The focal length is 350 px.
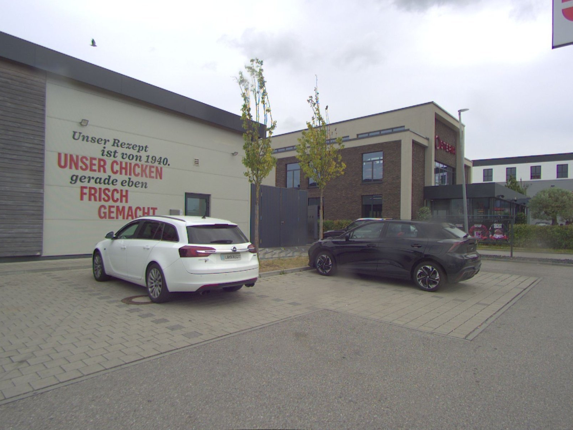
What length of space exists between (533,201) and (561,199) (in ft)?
3.75

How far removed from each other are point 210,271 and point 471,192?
22.5 metres

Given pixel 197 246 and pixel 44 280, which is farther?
pixel 44 280

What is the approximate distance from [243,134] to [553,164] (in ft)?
271

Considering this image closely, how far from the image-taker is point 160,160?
43.8ft

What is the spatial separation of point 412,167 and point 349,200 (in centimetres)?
479

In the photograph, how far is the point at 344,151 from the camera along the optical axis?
2611 centimetres

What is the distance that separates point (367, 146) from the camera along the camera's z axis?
81.9ft

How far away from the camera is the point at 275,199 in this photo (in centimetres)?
1836

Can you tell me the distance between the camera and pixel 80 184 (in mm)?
11104

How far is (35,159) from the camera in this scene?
397 inches

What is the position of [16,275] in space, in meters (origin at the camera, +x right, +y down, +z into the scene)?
(-6.16, 1.33, 7.76)

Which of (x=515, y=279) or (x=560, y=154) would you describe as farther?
(x=560, y=154)

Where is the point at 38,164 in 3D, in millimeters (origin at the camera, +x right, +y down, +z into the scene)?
(-7381, -1445, 10179)

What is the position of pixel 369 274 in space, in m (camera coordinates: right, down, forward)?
(2.19, 1.51, 9.42)

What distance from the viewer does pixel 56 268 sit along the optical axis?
887 centimetres

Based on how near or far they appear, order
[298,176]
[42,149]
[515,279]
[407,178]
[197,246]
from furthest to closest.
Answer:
[298,176]
[407,178]
[42,149]
[515,279]
[197,246]

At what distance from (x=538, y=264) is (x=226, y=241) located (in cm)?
1116

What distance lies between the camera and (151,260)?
604 centimetres

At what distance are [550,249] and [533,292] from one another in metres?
12.0

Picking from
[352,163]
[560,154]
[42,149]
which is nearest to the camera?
[42,149]

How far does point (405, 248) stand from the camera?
8016 mm

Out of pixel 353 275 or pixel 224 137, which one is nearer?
pixel 353 275
